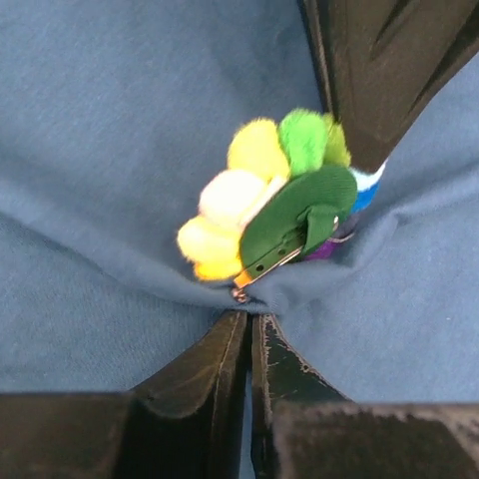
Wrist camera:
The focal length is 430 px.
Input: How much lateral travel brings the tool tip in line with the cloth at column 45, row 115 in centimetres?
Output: 6.1 centimeters left
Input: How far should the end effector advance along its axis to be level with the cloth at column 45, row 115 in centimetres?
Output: about 3.3 centimeters
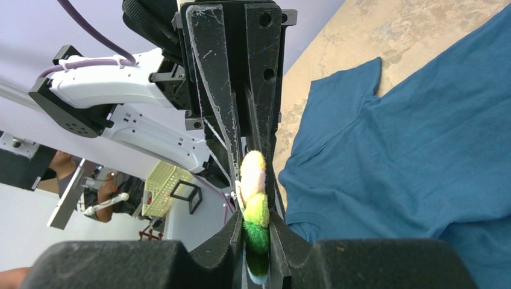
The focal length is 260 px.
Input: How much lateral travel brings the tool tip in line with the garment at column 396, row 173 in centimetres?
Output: 18.8 centimeters right
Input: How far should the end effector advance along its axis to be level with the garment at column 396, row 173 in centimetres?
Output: about 15.0 centimeters
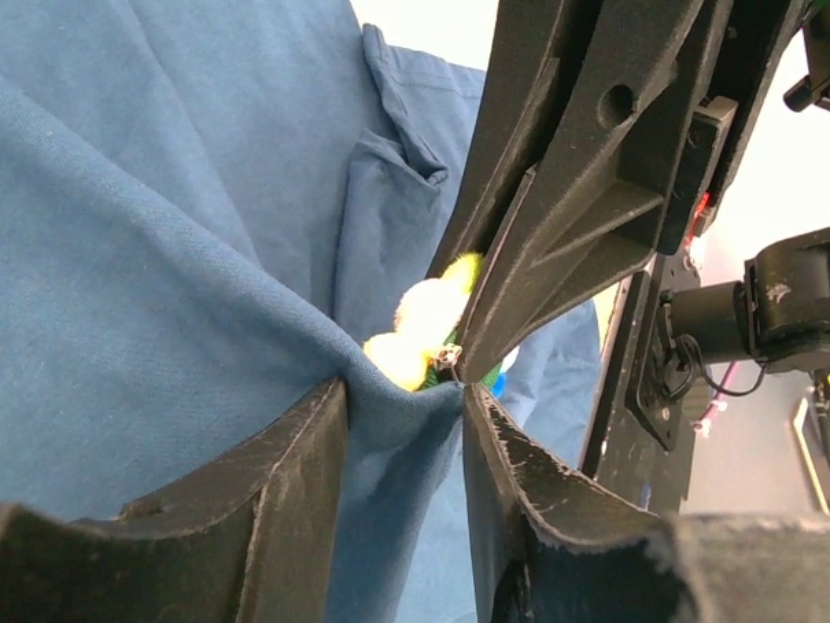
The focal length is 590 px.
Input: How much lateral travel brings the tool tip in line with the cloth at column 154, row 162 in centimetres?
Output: 8.7 centimeters left
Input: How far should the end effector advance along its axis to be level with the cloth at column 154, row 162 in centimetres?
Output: about 8.6 centimeters
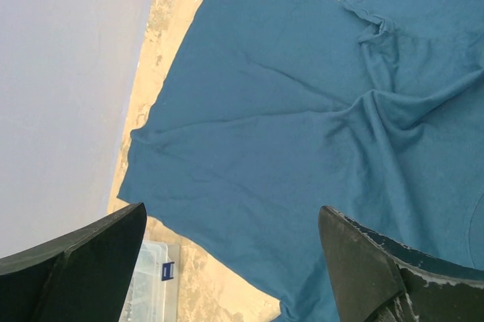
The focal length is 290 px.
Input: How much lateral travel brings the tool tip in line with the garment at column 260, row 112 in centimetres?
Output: 2.9 centimeters right
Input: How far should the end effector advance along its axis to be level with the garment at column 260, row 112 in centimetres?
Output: about 26.5 centimeters
